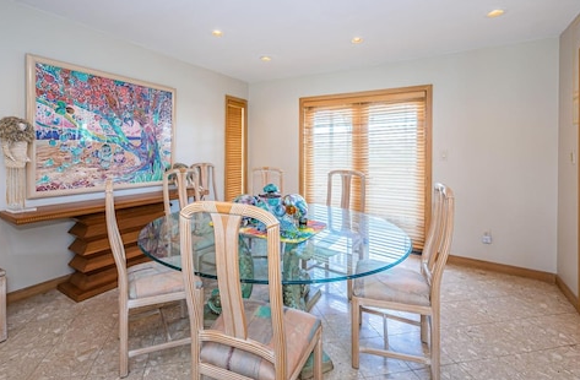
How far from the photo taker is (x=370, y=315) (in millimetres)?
2584

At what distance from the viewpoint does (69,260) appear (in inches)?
113

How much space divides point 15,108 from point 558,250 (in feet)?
16.6

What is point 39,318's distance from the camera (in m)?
2.31

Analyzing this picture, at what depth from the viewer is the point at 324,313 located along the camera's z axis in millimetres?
2585

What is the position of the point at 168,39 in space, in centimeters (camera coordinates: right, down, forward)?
(-126, -154, 314)

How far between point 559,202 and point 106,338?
163 inches

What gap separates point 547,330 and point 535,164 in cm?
171

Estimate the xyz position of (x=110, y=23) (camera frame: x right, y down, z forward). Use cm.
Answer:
(-164, -151, 275)

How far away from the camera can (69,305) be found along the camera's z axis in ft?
8.25

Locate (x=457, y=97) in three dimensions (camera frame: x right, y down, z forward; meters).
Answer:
(1.88, -1.05, 3.68)

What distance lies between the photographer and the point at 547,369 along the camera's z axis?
1976mm

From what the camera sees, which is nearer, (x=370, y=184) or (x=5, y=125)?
(x=5, y=125)

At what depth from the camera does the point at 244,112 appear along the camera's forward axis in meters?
4.96

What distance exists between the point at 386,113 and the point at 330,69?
95 centimetres

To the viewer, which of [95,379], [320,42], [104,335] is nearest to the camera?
[95,379]

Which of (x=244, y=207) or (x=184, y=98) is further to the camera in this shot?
(x=184, y=98)

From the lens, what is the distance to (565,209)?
305cm

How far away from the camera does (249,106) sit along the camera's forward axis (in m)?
4.97

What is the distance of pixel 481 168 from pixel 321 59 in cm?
220

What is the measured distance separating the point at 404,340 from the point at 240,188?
3363mm

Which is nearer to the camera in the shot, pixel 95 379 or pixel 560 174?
pixel 95 379

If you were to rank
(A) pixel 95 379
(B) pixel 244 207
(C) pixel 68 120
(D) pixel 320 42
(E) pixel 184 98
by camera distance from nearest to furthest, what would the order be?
1. (B) pixel 244 207
2. (A) pixel 95 379
3. (C) pixel 68 120
4. (D) pixel 320 42
5. (E) pixel 184 98
